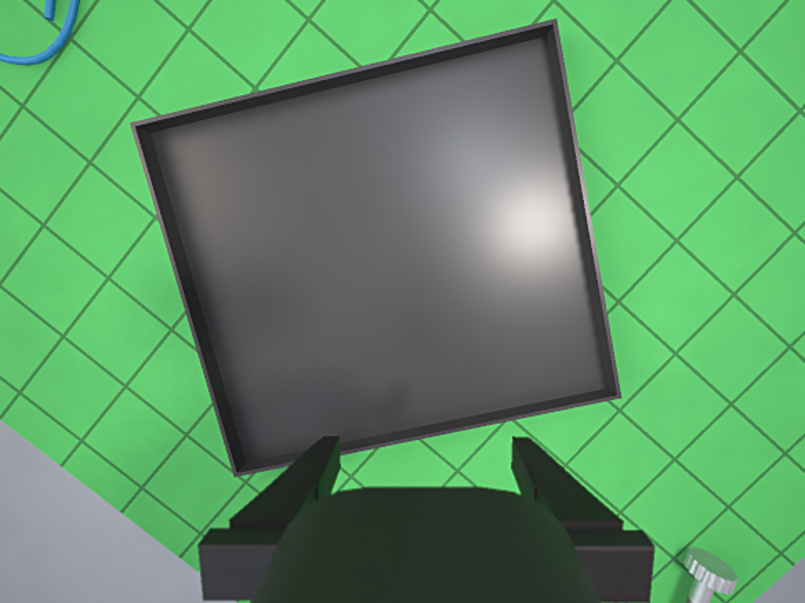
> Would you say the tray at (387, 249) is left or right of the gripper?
left
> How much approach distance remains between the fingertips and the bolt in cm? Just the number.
10.5
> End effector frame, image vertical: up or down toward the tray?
up
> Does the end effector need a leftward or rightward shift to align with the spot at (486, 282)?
right
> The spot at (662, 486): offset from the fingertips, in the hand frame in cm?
right: 17.2 / down: 10.3 / forward: 13.1
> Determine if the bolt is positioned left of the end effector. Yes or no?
no
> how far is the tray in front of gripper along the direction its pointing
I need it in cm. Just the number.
13.5
